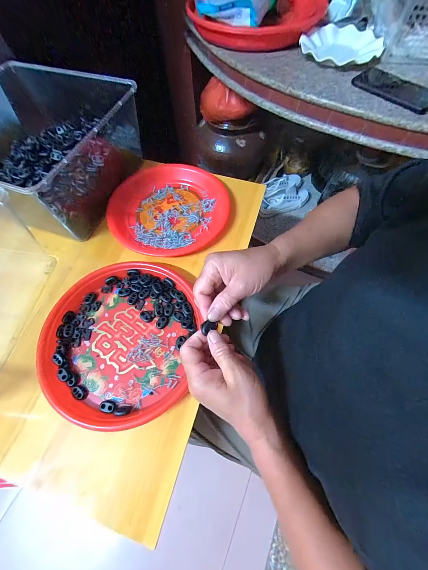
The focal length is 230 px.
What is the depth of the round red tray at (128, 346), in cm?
35.4
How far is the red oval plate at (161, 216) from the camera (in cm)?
46.2
